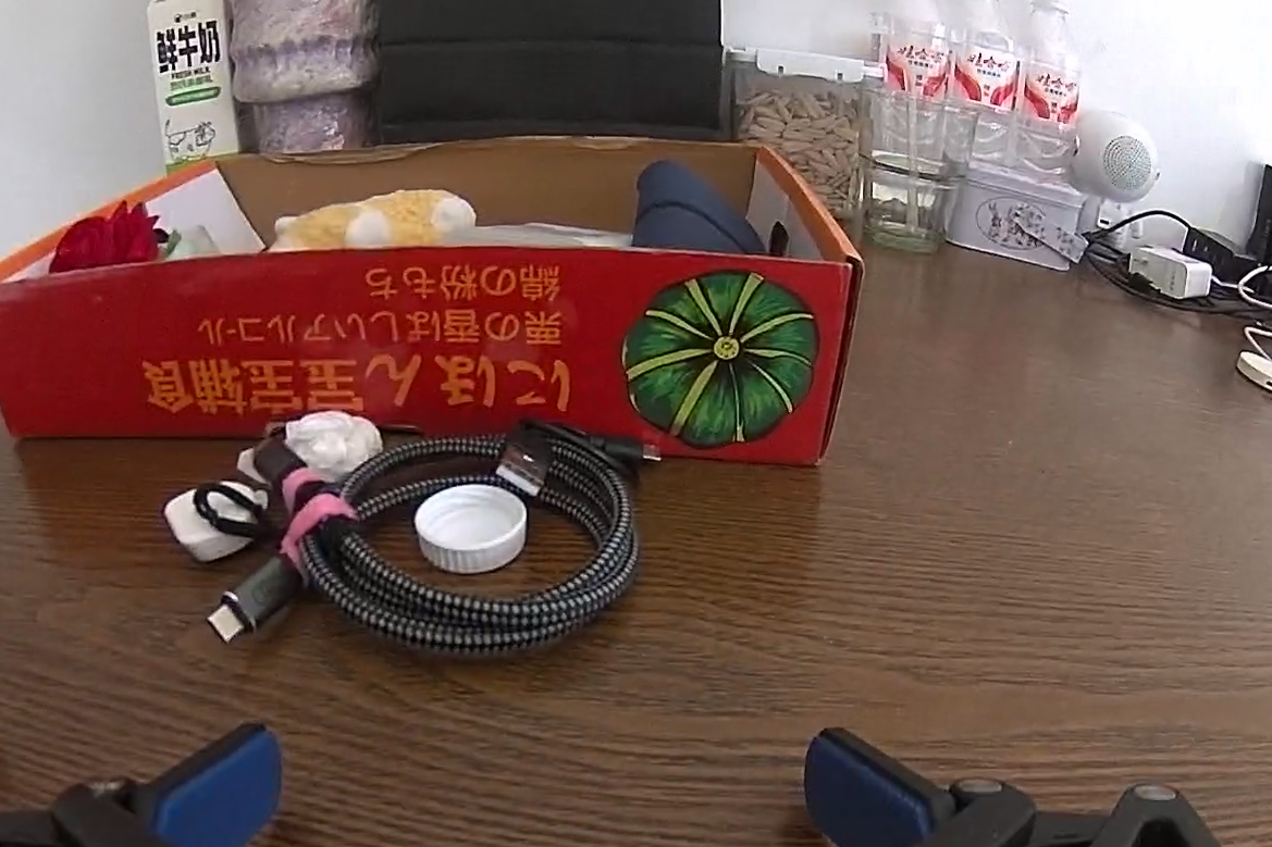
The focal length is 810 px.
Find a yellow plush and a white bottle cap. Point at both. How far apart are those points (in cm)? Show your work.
Yellow plush: at (395, 220), depth ≈ 32.2 cm
White bottle cap: at (468, 528), depth ≈ 22.0 cm
Offset across the image ≈ 14.0 cm
Depth offset = 32.2 - 22.0 = 10.2 cm
Distance = √(offset across the image² + depth offset²) = √(14.0² + 10.2²) = 17.3 cm
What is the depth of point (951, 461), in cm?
26.6
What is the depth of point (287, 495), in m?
0.21
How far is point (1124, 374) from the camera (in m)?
0.34
